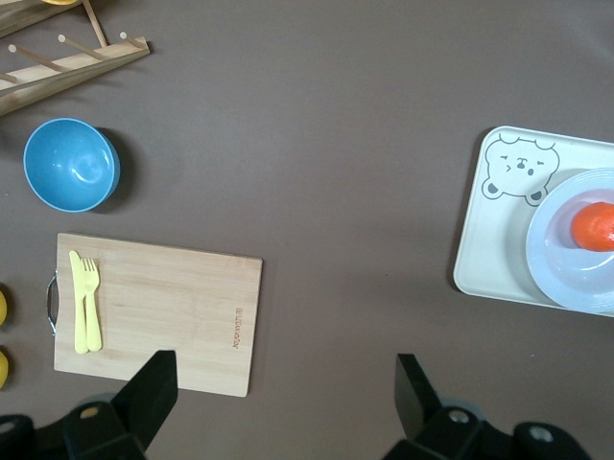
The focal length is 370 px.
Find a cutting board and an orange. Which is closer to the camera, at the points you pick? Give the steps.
Cutting board: at (184, 301), depth ≈ 60.0 cm
Orange: at (593, 222), depth ≈ 53.3 cm
Depths: 53.3 < 60.0
Answer: orange
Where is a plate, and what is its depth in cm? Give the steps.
Location: (574, 275)
Edges: (569, 178), (569, 309)
Apparent span = 309 - 178 = 131 px
True span ≈ 20.9 cm
Depth = focal length · true span / apparent span = 370 · 20.9 / 131 = 59.0 cm
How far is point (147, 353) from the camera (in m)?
0.614
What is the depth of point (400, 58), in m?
0.555
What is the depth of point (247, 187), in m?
0.586
